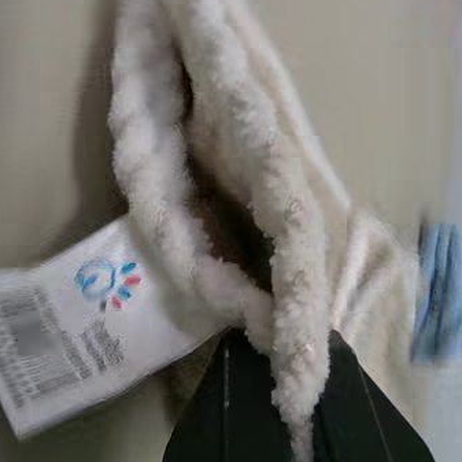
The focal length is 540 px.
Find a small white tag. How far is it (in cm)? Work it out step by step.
Pixel: (73, 329)
Edge pixels: (62, 253), (123, 391)
Span in pixels = sqrt((123 - 62)^2 + (391 - 253)^2) = 151 px
Physical span ≈ 2.5 cm
Distance = focal length * physical span / span in pixels = 540 * 2.5 / 151 = 8.9 cm
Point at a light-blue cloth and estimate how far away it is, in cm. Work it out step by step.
Pixel: (444, 310)
Edge pixels: (441, 359), (452, 225)
Span in pixels = sqrt((452 - 441)^2 + (359 - 225)^2) = 134 px
Physical span ≈ 13.0 cm
Distance = focal length * physical span / span in pixels = 540 * 13.0 / 134 = 52.4 cm
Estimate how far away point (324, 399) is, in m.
0.068
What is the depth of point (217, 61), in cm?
8.8
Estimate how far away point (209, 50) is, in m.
0.089
